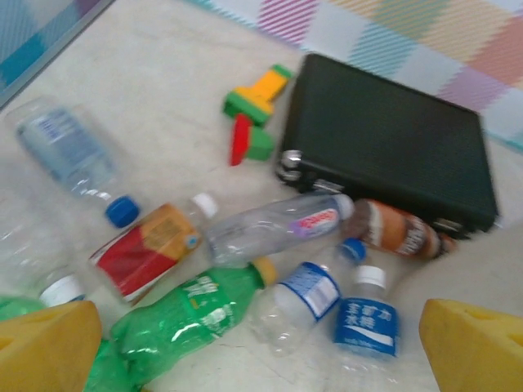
Would the toy blocks need a longer hook than the green bottle located at [187, 315] to pull it in to the camera?
Answer: Yes.
Going to the white cap located at [370, 276] after the toy blocks, would the gripper head left or right?
Answer: Right.
If x runs from the photo's left edge rightward, is the white cap located at [370, 276]'s x minus the orange-red labelled bottle located at [147, 249]'s x positive?
Answer: Yes.
Imagine walking toward the camera from a point far beyond both objects along its line of sight. Which would you reach first, the orange-red labelled bottle located at [147, 249] or the toy blocks?
Answer: The toy blocks.
In image coordinates where x increases rightward, what sign, positive or negative, does the horizontal displacement from the green bottle located at [187, 315] to the brown-labelled bottle located at [400, 229] have?
Answer: Positive.
Looking from the camera, should the label 'the toy blocks is on the right of the brown-labelled bottle located at [400, 229]' be rejected?
Answer: Yes.
